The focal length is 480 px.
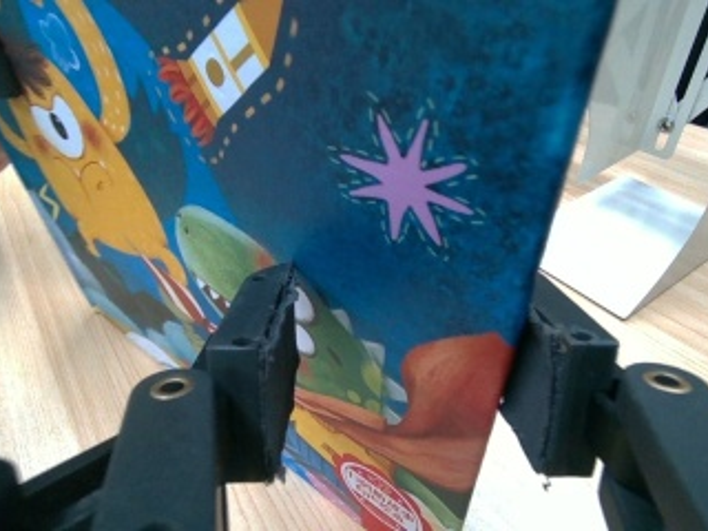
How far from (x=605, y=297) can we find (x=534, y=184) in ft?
0.751

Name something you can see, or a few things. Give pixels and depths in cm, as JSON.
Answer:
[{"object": "cover", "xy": [403, 200], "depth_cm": 7.0}]

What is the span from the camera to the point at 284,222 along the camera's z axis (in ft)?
0.298

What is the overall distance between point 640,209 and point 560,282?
0.103 m

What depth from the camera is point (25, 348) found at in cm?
24.1

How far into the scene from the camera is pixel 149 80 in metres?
0.094

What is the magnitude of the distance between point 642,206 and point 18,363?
37.8cm

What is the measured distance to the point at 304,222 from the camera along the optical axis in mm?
87

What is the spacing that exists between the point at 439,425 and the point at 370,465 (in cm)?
4.6

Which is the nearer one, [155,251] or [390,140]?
[390,140]

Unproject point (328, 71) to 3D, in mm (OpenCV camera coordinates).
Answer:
(-4, -27, 67)

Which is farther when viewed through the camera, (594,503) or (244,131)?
(594,503)

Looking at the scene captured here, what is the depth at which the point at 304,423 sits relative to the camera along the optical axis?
0.151 metres

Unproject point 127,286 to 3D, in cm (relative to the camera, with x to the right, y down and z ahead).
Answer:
(-9.5, 0.9, 20.1)

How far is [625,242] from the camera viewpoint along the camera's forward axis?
0.292 metres

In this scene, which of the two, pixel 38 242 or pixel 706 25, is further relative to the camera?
pixel 38 242

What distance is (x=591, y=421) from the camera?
2.81 inches

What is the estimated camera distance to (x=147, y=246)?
0.541 ft
